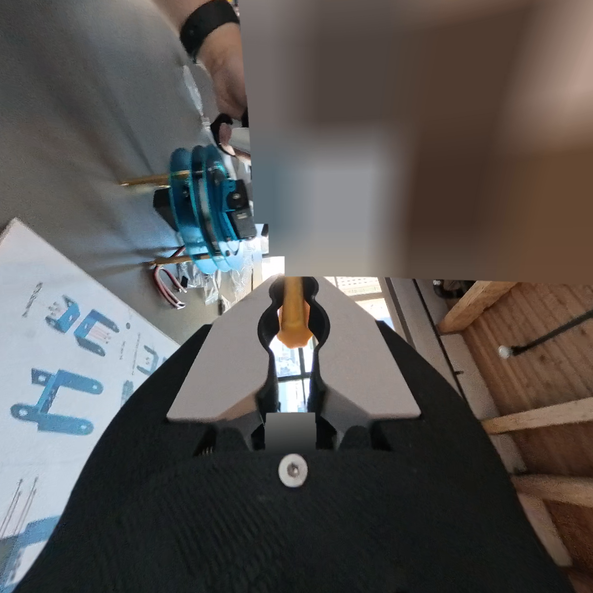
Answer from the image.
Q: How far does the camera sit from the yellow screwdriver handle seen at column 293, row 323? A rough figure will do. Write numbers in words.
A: one hundred seventeen millimetres
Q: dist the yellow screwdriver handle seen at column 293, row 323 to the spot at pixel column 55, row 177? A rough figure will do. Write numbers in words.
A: one hundred seventy-one millimetres
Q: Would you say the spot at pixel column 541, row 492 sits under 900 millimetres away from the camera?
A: nope
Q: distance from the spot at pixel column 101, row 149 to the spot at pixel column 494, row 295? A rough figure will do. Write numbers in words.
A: three thousand four hundred twenty-five millimetres
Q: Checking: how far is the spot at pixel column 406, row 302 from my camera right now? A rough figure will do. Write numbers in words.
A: three thousand nine hundred seventeen millimetres
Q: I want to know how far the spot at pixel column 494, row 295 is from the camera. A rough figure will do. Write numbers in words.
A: two thousand seven hundred twenty-nine millimetres
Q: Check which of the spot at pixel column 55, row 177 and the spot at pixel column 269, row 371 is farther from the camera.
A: the spot at pixel column 55, row 177
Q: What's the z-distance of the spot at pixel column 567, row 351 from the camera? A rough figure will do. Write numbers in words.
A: two thousand one hundred eleven millimetres
